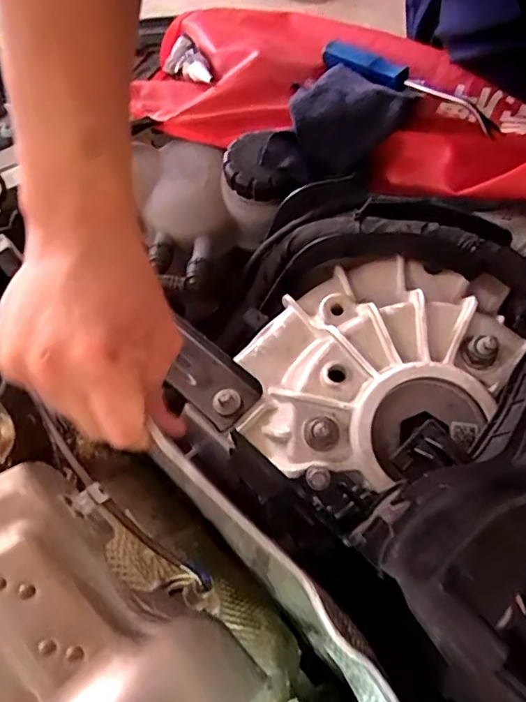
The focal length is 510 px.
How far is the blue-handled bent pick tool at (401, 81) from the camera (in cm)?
49.4
